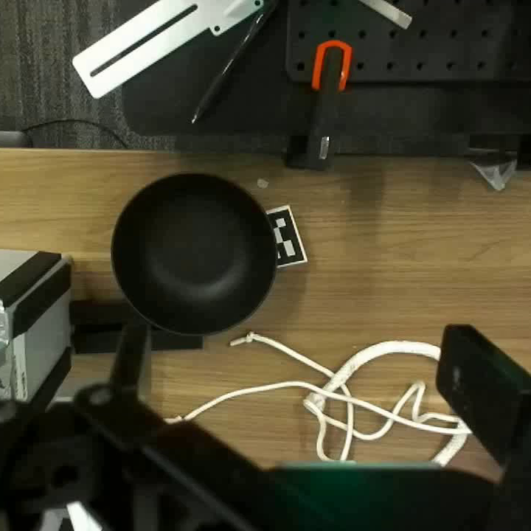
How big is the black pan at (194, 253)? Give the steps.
True span ≈ 17.4 cm
Opposite edges: (111, 254), (276, 254)
Apparent span = 276 - 111 = 165 px
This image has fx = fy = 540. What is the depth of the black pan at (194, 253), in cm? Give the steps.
Distance from the camera = focal length × true span / apparent span = 540 × 17.4 / 165 = 56.9 cm
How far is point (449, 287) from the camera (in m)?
0.627
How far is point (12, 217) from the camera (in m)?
0.635
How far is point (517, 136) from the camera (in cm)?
49.7
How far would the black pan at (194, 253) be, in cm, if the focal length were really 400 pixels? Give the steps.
Distance from the camera = focal length × true span / apparent span = 400 × 17.4 / 165 = 42.2 cm
